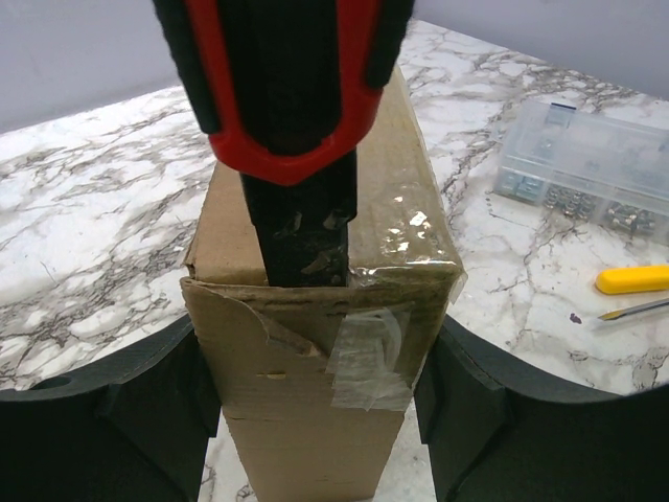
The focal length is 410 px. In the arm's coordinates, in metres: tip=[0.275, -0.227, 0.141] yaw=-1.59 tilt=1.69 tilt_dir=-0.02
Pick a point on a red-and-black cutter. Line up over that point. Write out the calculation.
Red-and-black cutter: pixel (287, 94)
Spot straight below the gripper: (323, 448)
Offset right in the image: about -0.002 m
Offset up in the image: about -0.030 m (as if seen from straight overhead; perspective puts the point's pixel above the landing spot)
Image right, in the arm's axes = (cos(yaw), sin(yaw)) = (cos(-1.59), sin(-1.59)) = (-0.019, -1.000)
Image up, in the arm's axes = (-sin(yaw), cos(yaw)) = (1.000, -0.019)
Move = offset right * image right + offset up * image up = -0.002 * (-0.019, -1.000) + (-0.030) * (1.000, -0.019) = (-0.030, 0.003) m
Goal = tip + move = (0.275, -0.227) + (-0.030, 0.003) = (0.245, -0.224) m
Distance to move = sqrt((-0.030)^2 + 0.003^2) = 0.030 m
Lined up already (within 0.02 m)? 0.030 >= 0.02, so no
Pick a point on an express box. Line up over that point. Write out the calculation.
Express box: pixel (314, 345)
Spot straight below the gripper: (323, 448)
Offset right in the image: about 0.001 m
Offset up in the image: about -0.037 m (as if seen from straight overhead; perspective puts the point's pixel above the landing spot)
Image right, in the arm's axes = (cos(yaw), sin(yaw)) = (cos(-1.59), sin(-1.59)) = (-0.019, -1.000)
Image up, in the arm's axes = (-sin(yaw), cos(yaw)) = (1.000, -0.019)
Move = offset right * image right + offset up * image up = 0.001 * (-0.019, -1.000) + (-0.037) * (1.000, -0.019) = (-0.037, 0.000) m
Goal = tip + move = (0.275, -0.227) + (-0.037, 0.000) = (0.238, -0.227) m
Distance to move = sqrt((-0.037)^2 + 0.000^2) = 0.037 m
Lined up already (within 0.02 m)? 0.037 >= 0.02, so no
